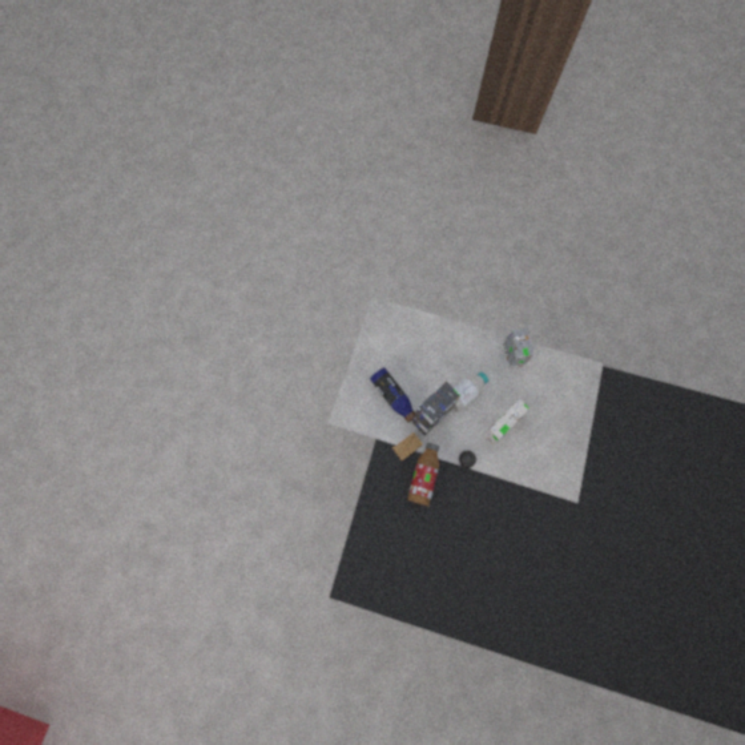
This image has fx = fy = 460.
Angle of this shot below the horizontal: 72 deg
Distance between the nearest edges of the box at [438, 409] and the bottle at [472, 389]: 1.0 centimetres
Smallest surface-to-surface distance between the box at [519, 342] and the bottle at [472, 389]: 6.9 centimetres
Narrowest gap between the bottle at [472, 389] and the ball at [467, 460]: 8.8 centimetres
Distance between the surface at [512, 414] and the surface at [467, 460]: 14.1 centimetres
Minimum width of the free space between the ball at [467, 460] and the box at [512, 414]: 4.9 centimetres
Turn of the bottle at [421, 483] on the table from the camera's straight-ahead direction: 18 deg
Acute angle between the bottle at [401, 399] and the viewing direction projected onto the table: 36 deg
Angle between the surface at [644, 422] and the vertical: 90 deg
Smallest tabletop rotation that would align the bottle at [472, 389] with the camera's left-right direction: 38 deg
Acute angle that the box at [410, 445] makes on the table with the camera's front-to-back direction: 55 deg
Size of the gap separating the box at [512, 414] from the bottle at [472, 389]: 6.7 centimetres
